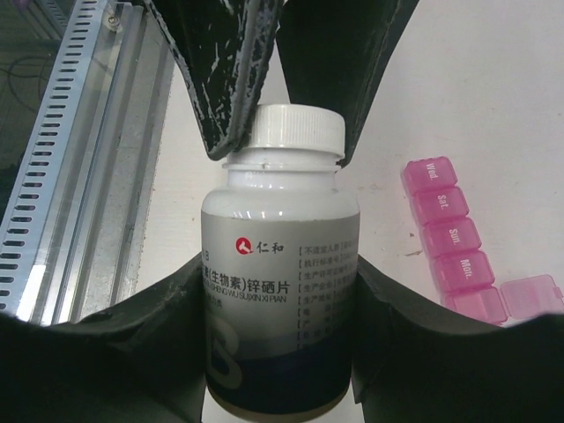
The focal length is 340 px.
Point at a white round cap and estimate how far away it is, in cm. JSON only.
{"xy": [298, 127], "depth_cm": 9.3}
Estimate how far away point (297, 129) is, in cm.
9.3
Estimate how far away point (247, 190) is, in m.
0.095
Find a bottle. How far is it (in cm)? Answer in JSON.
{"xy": [280, 228], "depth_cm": 8.9}
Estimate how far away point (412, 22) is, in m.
0.382
